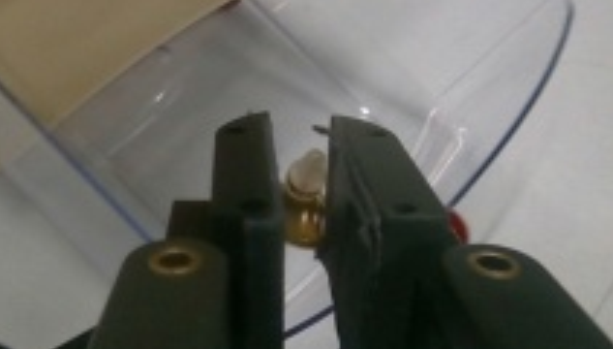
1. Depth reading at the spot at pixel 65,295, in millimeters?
Approximately 165 millimeters
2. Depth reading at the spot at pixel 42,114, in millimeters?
Approximately 174 millimeters
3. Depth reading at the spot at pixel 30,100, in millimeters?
Approximately 177 millimeters
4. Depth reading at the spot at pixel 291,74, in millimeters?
Approximately 218 millimeters
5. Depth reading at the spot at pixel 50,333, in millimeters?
Approximately 159 millimeters
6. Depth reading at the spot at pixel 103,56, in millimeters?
Approximately 188 millimeters
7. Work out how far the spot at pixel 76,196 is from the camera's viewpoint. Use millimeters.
Approximately 180 millimeters
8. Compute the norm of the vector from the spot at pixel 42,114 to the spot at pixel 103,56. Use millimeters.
Approximately 27 millimeters
